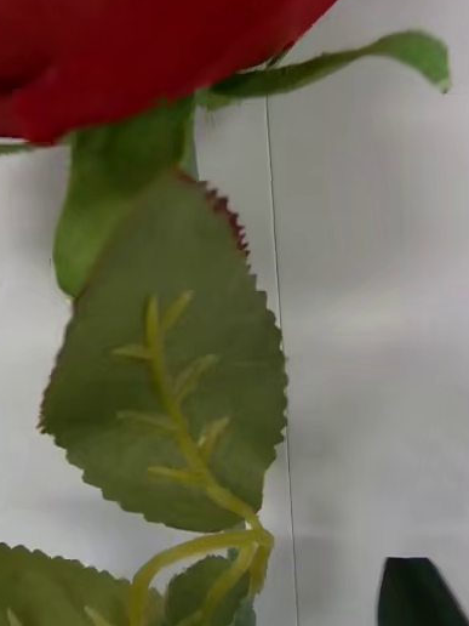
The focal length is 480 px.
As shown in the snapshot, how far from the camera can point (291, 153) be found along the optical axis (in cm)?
10.2

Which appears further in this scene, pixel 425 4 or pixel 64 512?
pixel 64 512

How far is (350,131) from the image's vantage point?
0.10 metres

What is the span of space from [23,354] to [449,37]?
0.374 ft

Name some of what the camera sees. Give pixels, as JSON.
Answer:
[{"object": "red flowers", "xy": [116, 33]}]

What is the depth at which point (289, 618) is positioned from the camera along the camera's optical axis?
12.0 centimetres

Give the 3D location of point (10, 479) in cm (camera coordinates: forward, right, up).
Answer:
(11.7, -5.7, -4.3)

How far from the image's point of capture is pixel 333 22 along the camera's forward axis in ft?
0.32

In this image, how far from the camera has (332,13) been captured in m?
0.10

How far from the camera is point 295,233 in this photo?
0.10m

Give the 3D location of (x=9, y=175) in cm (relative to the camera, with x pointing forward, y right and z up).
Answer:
(10.6, -5.0, 3.1)

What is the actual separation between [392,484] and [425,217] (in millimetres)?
62

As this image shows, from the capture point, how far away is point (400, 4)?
0.10 meters

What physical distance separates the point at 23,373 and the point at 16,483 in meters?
0.03

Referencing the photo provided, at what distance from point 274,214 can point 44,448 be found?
3.12 inches

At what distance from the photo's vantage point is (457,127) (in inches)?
3.93
